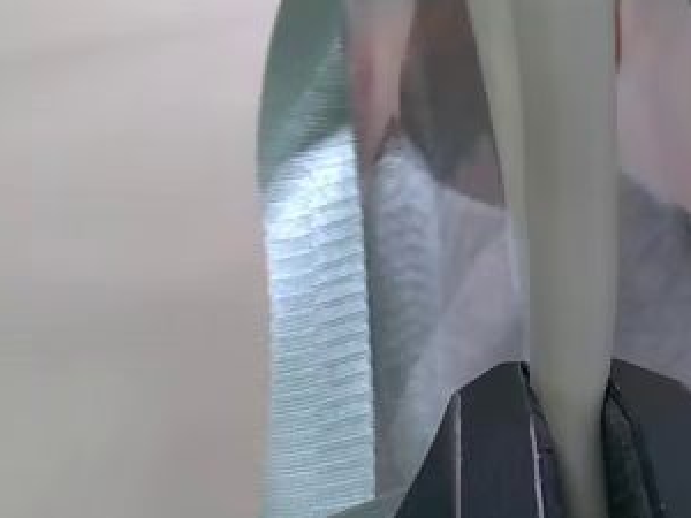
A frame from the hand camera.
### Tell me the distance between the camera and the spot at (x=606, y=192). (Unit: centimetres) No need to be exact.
8

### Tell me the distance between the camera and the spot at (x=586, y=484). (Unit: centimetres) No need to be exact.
7

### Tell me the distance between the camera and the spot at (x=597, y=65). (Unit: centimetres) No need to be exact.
9

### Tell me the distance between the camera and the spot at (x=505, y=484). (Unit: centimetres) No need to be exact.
7

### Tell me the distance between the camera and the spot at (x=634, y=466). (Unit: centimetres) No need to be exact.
7

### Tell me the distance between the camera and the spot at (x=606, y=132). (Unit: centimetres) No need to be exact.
8

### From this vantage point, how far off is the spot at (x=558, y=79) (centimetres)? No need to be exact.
9

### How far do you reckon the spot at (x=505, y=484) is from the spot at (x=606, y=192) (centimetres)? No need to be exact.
3

